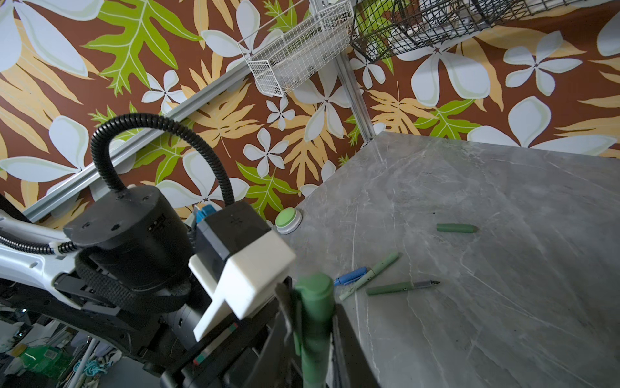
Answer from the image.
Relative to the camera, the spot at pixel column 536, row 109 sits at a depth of 405 millimeters.
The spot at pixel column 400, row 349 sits 321 millimeters from the camera.
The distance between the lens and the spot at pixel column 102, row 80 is 495 millimeters.
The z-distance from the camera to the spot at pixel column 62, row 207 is 521 millimeters.
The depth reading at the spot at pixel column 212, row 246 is 106 millimeters.
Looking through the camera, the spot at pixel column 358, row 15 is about 555 millimeters away.
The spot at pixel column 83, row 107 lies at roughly 492 millimeters from the camera.
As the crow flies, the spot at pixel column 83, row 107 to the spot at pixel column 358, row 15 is 683 millimeters.
